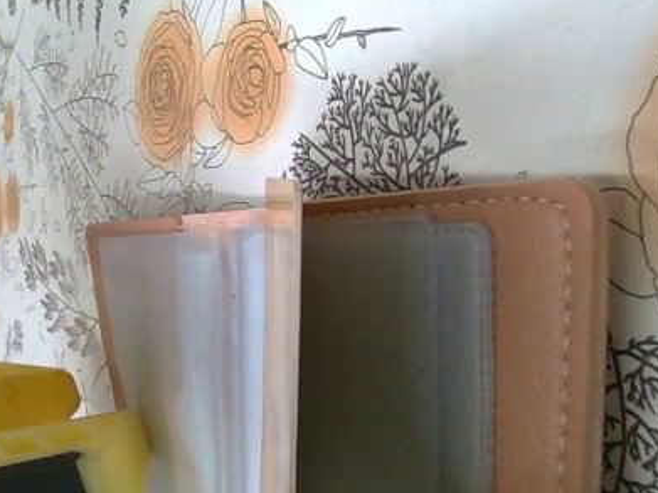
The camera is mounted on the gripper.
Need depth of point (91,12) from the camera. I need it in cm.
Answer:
21.9 cm
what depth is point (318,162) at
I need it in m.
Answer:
0.126 m
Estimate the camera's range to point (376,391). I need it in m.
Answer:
0.105 m
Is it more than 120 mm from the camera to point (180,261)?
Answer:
yes
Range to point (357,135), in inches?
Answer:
4.6 in
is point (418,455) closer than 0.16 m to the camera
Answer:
yes
